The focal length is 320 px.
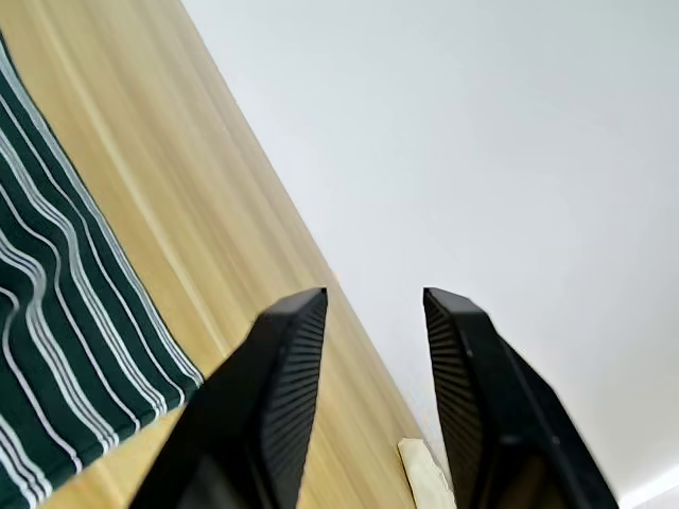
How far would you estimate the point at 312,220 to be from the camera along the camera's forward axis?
61.0 centimetres

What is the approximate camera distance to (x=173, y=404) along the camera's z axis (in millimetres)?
187

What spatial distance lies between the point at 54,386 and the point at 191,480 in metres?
0.139

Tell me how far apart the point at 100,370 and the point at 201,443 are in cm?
15.1

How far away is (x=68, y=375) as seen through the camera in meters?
0.144

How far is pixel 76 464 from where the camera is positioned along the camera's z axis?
129 mm

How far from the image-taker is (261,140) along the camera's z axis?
0.578 m

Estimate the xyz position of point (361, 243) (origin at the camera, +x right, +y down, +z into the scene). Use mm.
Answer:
(32, -52, 609)

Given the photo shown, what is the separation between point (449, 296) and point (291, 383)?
48 millimetres

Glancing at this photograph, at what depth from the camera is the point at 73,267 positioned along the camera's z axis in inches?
6.74

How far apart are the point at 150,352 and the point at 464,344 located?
0.621 feet

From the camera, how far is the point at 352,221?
0.597 metres

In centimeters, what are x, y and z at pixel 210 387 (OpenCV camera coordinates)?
(-2.4, 2.1, 5.9)

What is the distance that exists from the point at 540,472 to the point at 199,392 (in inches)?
2.24

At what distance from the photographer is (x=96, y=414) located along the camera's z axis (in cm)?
14.6

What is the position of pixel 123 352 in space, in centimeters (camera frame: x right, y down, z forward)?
(-12.0, 4.4, 17.5)

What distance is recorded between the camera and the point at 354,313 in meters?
0.652
